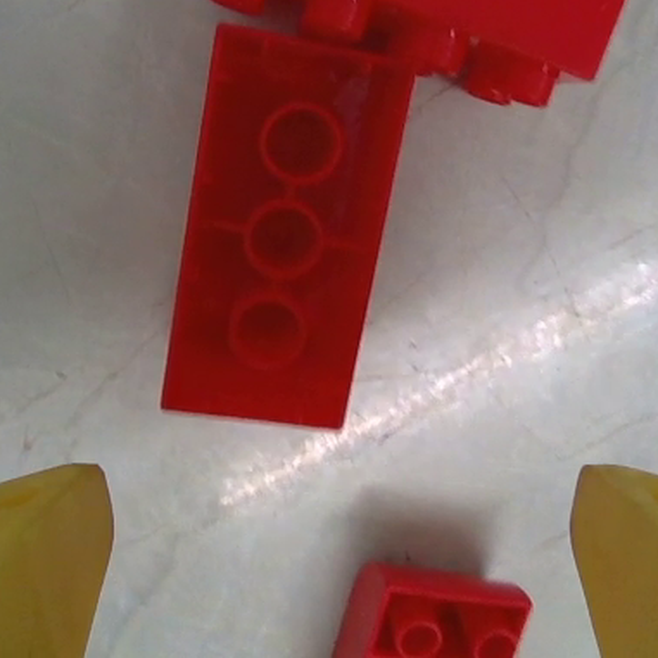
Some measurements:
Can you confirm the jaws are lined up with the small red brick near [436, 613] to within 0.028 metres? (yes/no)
No

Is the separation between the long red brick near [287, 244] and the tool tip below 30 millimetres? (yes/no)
No

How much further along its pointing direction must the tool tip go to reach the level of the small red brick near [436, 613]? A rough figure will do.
~0.02 metres

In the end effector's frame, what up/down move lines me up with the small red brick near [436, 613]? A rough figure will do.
Down by 0.05 metres

